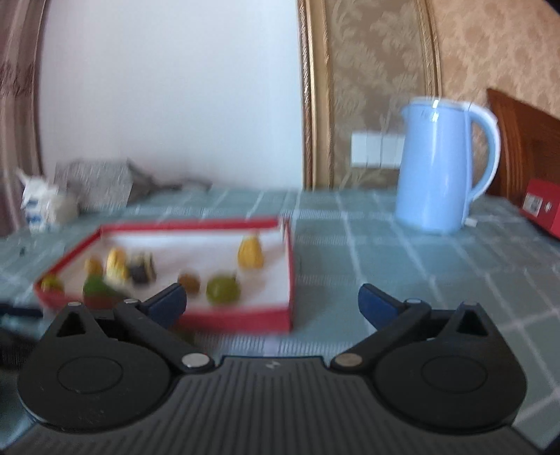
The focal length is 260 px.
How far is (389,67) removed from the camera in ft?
1.91

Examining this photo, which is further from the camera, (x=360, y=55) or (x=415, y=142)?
(x=360, y=55)

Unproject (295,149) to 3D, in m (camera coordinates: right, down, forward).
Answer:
(0.073, -0.224, 0.786)

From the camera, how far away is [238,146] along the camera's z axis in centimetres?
80.2

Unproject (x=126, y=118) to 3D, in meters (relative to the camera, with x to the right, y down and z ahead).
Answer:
(-0.537, -0.383, 0.804)

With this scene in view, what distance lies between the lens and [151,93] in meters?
0.77

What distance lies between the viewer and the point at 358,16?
0.54 metres

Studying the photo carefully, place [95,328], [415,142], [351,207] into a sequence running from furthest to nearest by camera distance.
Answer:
[351,207]
[415,142]
[95,328]

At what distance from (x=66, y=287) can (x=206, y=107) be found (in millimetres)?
684

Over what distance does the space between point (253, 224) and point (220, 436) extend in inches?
13.72

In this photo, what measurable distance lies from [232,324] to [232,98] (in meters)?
0.73

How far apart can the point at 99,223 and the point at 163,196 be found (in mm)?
200

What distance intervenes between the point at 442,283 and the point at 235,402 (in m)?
0.31

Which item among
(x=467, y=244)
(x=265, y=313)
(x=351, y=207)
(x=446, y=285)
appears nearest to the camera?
(x=265, y=313)

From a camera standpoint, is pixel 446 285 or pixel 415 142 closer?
pixel 446 285

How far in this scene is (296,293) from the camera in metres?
0.28

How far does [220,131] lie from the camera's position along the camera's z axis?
791mm

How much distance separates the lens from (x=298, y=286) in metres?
0.29

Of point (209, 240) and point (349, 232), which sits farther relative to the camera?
point (349, 232)

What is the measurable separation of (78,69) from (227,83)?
71.8cm

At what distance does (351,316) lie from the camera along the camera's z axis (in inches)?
9.34

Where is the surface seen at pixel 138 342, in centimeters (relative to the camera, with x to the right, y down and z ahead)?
(-4.1, 3.7, 6.7)

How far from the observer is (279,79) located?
2.348 feet
